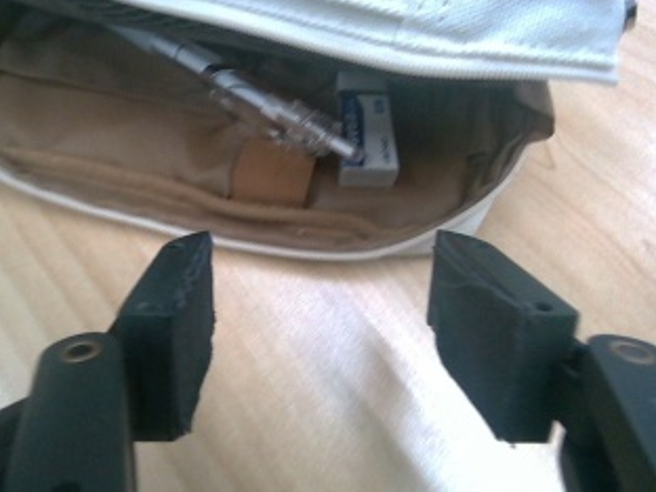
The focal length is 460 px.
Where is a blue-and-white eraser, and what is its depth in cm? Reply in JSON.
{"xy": [366, 114], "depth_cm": 16.7}
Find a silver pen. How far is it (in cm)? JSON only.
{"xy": [308, 129], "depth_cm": 16.3}
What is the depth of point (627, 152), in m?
0.169
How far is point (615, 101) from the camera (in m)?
0.180
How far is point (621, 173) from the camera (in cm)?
16.5
